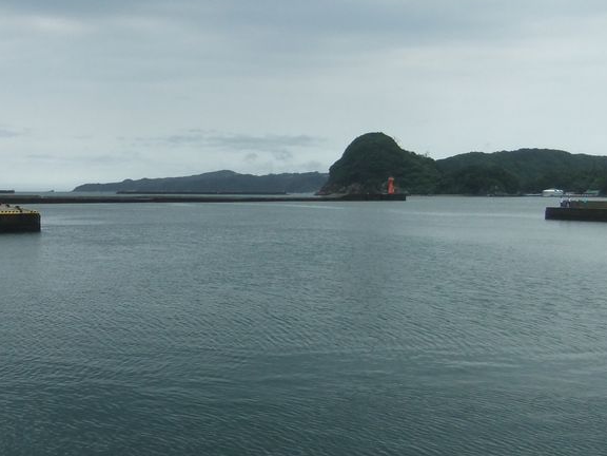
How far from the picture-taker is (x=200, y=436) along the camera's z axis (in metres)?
8.61

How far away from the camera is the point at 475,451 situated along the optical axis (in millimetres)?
8569

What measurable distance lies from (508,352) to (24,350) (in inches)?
399

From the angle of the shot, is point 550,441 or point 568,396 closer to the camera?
point 550,441

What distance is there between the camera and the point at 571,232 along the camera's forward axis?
54.6 meters

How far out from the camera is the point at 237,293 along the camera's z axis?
20.3 meters

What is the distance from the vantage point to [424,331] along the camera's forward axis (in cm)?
1565

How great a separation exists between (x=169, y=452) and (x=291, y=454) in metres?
1.58

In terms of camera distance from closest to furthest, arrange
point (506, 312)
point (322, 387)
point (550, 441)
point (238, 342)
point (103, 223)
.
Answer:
point (550, 441)
point (322, 387)
point (238, 342)
point (506, 312)
point (103, 223)

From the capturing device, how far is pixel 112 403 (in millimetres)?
9708

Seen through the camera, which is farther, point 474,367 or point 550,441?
point 474,367

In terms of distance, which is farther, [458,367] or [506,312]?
[506,312]

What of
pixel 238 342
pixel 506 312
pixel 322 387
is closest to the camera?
pixel 322 387

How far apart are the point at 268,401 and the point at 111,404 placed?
2461 mm

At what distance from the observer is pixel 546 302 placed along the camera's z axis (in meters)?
20.2

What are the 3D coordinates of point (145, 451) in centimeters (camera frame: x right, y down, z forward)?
(-204, 289, 805)

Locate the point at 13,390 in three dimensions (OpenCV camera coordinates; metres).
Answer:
(-4.85, 2.71, 10.19)

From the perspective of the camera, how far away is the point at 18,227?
4471 centimetres

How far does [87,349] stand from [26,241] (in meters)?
29.2

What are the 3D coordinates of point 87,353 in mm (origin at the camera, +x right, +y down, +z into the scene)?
(-4447, 2588, 12748)

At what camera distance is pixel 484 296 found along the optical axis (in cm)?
2094

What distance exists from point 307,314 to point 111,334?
547 cm

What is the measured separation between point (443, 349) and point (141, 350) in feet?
20.9
